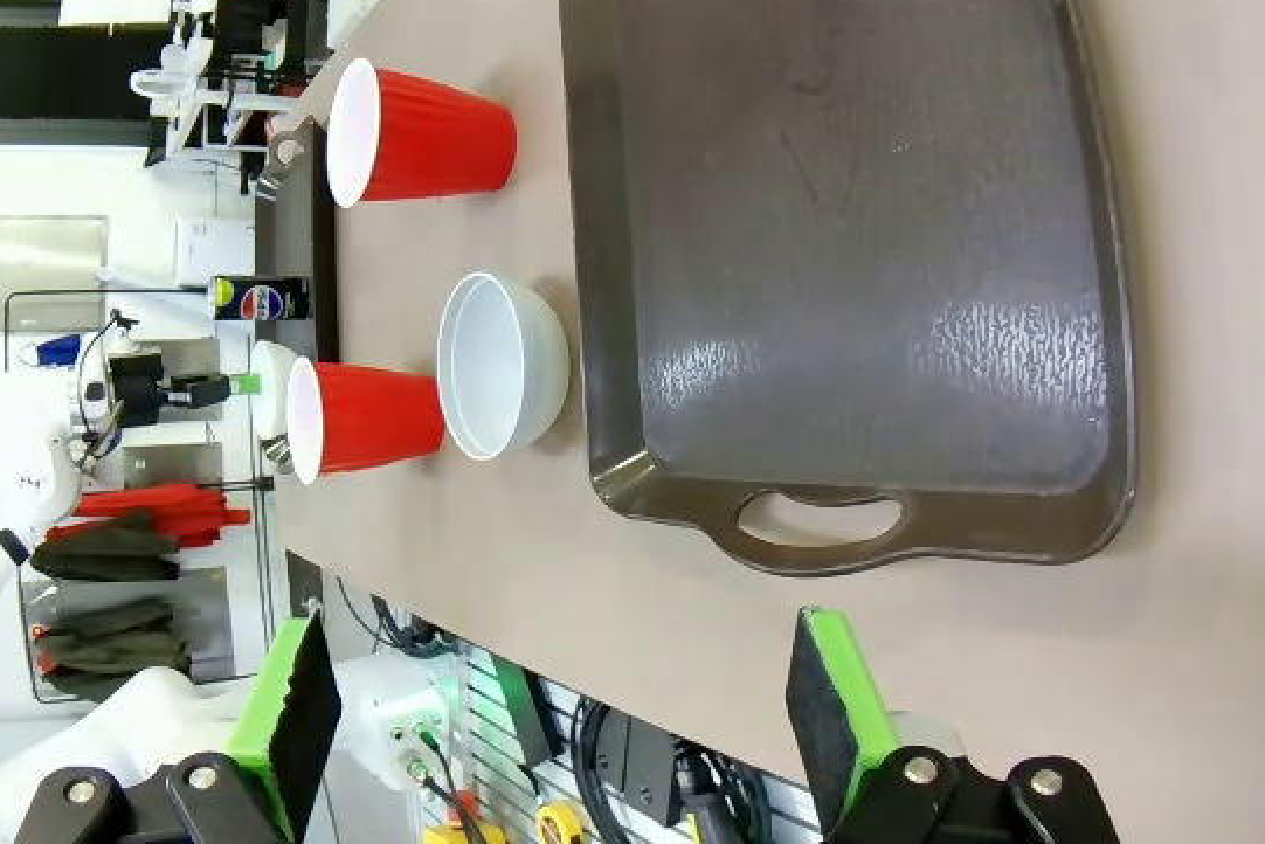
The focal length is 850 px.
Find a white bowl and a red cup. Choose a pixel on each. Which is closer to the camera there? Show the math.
White bowl: at (482, 375), depth ≈ 55.9 cm
Red cup: at (410, 136), depth ≈ 49.9 cm
Depths: 49.9 < 55.9
Closer to the camera: red cup
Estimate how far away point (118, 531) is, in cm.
365.3
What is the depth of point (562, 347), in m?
0.486
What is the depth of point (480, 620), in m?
0.625
